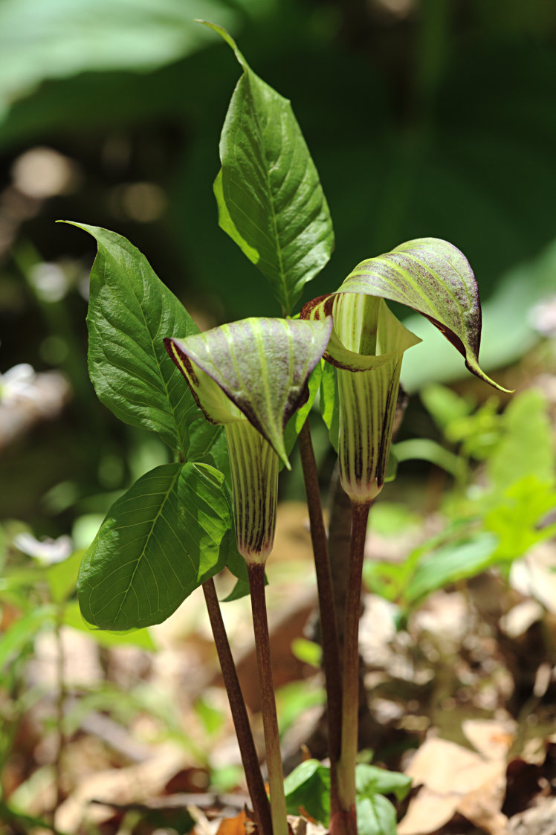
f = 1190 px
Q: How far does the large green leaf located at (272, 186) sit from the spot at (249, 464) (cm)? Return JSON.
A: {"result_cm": 11.6}
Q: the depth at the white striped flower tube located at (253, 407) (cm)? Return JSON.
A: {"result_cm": 35.5}
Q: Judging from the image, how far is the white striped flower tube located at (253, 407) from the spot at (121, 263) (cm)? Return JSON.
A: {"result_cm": 8.9}
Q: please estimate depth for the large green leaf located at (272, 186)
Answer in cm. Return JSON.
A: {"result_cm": 45.3}
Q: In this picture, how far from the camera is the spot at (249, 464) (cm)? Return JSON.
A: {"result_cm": 40.1}
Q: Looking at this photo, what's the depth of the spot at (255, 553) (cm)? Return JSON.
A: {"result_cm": 40.6}
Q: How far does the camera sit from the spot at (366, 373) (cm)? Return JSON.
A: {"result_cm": 41.0}
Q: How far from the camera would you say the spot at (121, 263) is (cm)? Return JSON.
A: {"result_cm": 41.1}
